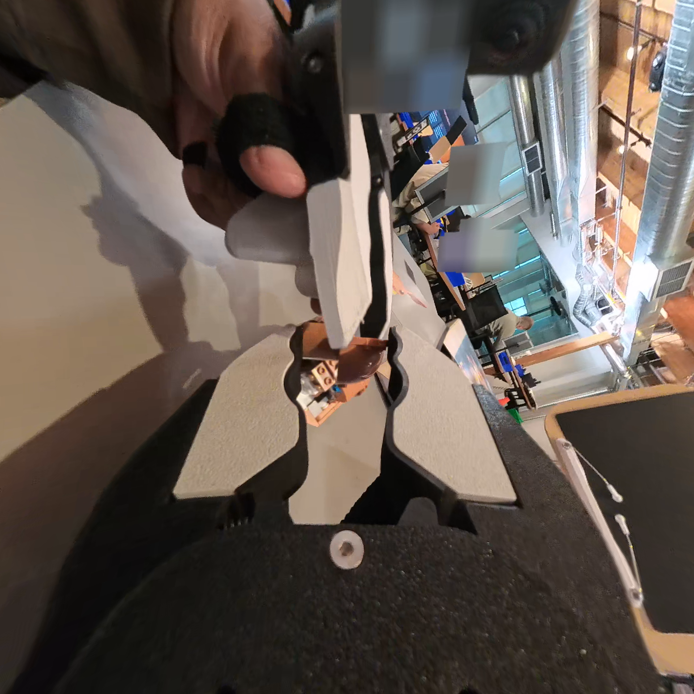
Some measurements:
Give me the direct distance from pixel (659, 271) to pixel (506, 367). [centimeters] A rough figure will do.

Roughly 189 cm.

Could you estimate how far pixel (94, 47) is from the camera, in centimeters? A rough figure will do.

Roughly 13 cm.

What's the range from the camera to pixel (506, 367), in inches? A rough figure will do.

Roughly 163 in.

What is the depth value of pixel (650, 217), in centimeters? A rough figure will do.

Roughly 303 cm.

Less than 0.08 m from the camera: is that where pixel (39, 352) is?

Nope.

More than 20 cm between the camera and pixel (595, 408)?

Yep.

